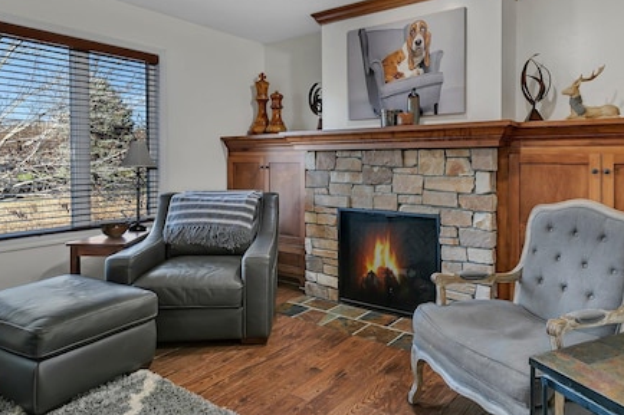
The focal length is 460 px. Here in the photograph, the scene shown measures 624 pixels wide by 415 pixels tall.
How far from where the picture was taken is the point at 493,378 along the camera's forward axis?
165 cm

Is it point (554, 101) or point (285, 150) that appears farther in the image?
point (285, 150)

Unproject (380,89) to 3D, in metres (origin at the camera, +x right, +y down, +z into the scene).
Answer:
(0.54, -0.93, 3.50)

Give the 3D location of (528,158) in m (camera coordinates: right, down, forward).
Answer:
(1.42, -0.32, 2.88)

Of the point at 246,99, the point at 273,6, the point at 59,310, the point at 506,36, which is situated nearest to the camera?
the point at 59,310

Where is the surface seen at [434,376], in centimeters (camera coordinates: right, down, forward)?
(66, 90, 247)

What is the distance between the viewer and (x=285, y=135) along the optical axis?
3.97 meters

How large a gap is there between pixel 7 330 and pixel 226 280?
1.07 meters

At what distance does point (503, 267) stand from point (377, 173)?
3.74 feet

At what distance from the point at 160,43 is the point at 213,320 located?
2490 mm

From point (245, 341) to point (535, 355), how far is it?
1852mm

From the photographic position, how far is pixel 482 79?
117 inches

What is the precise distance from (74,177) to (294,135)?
67.0 inches

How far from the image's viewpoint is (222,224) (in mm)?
3330

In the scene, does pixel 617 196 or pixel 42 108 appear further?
pixel 42 108

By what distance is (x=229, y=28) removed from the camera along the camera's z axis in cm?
429

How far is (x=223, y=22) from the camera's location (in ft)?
13.5

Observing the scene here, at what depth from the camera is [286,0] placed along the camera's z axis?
3.50 metres

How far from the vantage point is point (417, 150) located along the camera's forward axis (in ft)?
10.7

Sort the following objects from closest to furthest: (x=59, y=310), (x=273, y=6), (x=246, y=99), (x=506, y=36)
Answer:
(x=59, y=310) < (x=506, y=36) < (x=273, y=6) < (x=246, y=99)

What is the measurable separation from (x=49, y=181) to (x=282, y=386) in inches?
91.6

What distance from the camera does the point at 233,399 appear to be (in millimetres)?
2326

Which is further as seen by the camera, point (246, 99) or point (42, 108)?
point (246, 99)
